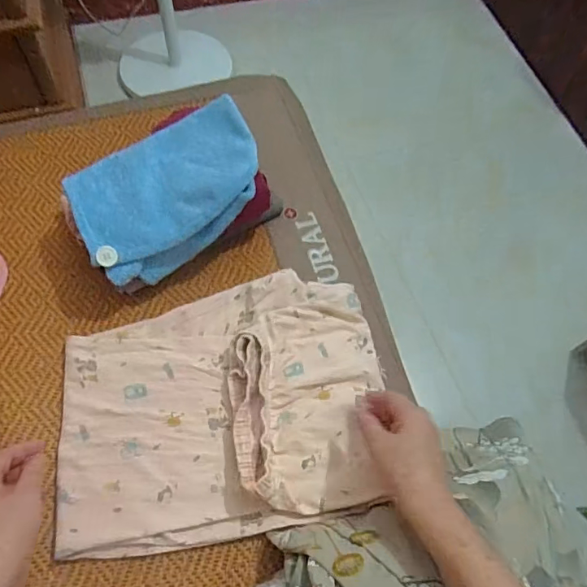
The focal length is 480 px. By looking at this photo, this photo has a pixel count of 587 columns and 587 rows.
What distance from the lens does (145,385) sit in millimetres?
529

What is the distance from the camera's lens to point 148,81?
1546 millimetres

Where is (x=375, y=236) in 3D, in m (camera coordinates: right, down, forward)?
(0.219, -0.151, 1.290)

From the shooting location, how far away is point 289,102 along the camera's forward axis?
744mm

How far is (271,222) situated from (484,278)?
0.822 meters

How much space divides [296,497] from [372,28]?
1.687 metres

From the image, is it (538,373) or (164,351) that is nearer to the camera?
(164,351)

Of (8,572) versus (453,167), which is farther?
(453,167)

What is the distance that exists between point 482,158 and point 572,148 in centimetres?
24.8

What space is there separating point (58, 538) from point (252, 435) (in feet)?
0.672

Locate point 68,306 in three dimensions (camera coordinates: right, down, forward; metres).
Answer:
(-0.271, 0.016, 0.581)

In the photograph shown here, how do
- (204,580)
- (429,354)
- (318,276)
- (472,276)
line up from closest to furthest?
(204,580), (318,276), (429,354), (472,276)

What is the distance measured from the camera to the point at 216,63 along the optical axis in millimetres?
1552

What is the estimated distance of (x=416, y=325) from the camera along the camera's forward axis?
3.789 feet

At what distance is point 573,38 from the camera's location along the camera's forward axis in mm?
1555

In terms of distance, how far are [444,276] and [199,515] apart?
0.947 metres

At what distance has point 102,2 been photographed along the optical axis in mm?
1552

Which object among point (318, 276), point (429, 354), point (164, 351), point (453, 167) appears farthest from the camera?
point (453, 167)

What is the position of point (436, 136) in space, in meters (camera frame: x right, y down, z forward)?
(0.437, -0.479, 1.468)

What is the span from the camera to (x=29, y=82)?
1143 millimetres

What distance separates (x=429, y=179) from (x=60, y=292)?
1.145 metres

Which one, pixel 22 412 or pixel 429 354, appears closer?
pixel 22 412

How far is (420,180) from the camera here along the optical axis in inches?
56.76
